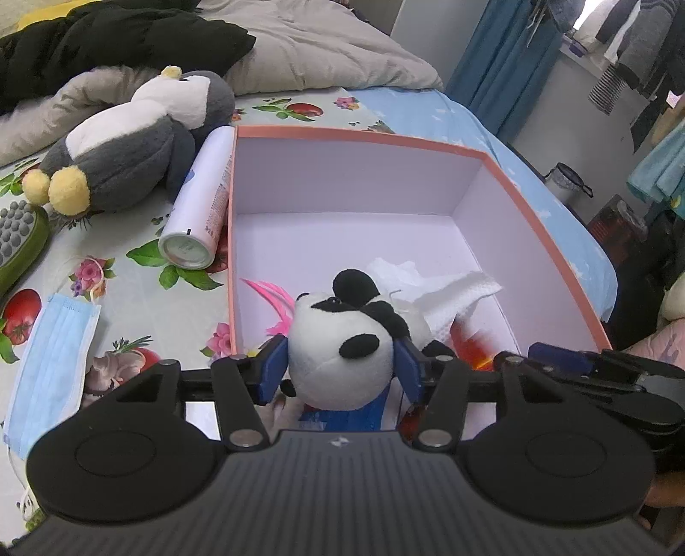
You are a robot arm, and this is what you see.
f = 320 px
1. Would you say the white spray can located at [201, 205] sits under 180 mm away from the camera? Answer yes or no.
No
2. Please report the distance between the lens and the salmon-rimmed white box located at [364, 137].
Approx. 317 mm
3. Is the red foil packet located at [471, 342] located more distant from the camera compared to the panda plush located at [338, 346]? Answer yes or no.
Yes
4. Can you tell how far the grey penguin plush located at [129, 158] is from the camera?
Approx. 254 mm
